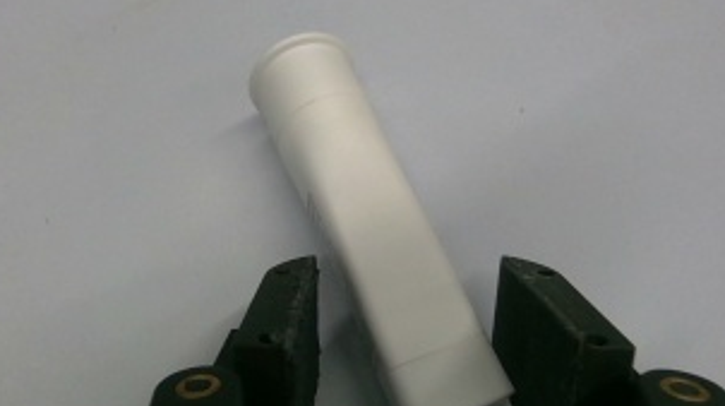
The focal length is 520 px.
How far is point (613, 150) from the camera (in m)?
0.137
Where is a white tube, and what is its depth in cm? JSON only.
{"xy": [442, 373], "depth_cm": 9.3}
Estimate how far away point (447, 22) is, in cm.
15.9
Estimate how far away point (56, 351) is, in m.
0.117
